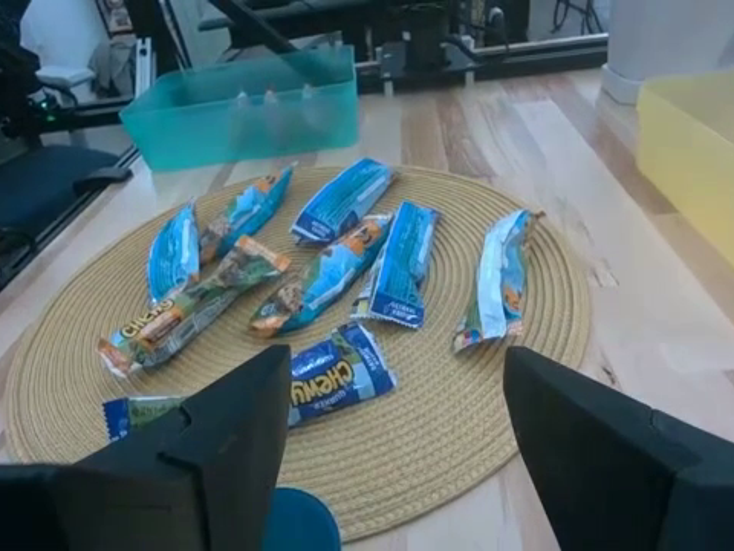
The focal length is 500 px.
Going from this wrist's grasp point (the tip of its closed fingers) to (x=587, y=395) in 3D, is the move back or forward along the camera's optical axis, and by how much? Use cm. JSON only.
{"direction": "back", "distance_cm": 2.8}

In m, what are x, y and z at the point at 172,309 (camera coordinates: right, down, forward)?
(-0.114, 0.020, 0.286)

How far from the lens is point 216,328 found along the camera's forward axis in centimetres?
30.7

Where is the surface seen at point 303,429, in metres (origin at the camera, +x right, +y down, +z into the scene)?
(-0.030, 0.073, 0.235)

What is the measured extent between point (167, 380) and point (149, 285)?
81mm

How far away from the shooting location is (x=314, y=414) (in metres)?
0.235

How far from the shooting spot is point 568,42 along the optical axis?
2.268 feet

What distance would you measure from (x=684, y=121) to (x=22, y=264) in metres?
0.538

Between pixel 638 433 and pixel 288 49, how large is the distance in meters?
0.698

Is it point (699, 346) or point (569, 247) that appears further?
point (569, 247)

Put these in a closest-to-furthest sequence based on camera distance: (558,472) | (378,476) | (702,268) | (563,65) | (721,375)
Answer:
(558,472) → (378,476) → (721,375) → (702,268) → (563,65)

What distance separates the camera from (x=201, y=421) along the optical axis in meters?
0.069

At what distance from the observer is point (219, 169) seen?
1.791 feet

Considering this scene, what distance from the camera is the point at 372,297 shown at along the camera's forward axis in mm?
279

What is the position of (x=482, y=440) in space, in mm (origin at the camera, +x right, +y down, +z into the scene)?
(50, 72, 219)

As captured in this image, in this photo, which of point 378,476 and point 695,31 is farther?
point 695,31

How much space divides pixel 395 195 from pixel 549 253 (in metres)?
0.144

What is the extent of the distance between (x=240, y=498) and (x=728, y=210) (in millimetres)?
337

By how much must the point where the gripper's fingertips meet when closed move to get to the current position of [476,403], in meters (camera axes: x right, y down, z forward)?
(0.044, 0.041, 0.127)

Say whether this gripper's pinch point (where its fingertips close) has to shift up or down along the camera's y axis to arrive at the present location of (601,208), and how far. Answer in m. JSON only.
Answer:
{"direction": "up", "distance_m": 0.069}

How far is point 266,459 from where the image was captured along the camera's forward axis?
8.5 centimetres

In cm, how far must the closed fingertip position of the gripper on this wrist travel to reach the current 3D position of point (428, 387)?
14.5

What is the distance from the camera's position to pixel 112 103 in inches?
30.05

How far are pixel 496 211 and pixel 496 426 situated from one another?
0.655 ft

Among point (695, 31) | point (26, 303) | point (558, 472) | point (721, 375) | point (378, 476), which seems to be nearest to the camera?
point (558, 472)

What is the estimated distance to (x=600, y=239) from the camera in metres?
0.341
